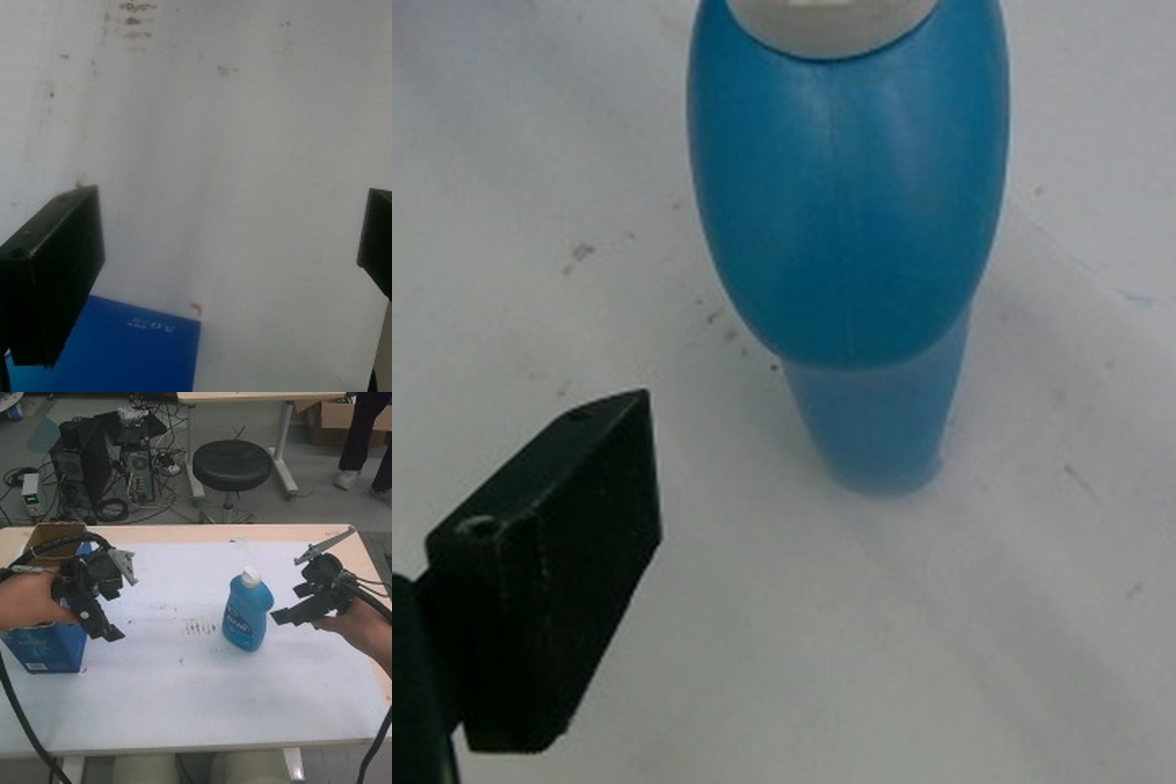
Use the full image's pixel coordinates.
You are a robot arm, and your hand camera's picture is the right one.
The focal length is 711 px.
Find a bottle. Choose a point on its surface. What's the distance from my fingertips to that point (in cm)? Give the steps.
Where the fingertips would meet: pixel (910, 446), depth ≈ 11.2 cm
Bottle: pixel (860, 246), depth ≈ 10.6 cm
Ahead = object depth − fingertip depth = 10.6 − 11.2 = -0.6 cm
Right of the fingertips ≈ -0.8 cm
Down from the fingertips ≈ -3.0 cm
Total distance = √(ahead² + right² + down²) = √((-0.6)² + (-0.8)² + (-3.0)²) = 3.2 cm
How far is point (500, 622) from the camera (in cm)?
6.7
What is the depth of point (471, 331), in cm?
28.1
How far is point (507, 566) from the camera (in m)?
0.066
